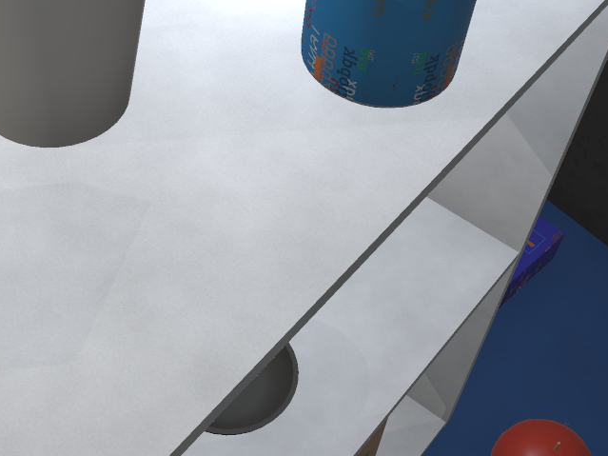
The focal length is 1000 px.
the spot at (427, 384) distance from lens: 0.84 m
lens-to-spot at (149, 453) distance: 0.30 m
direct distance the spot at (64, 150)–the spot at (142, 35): 0.07 m
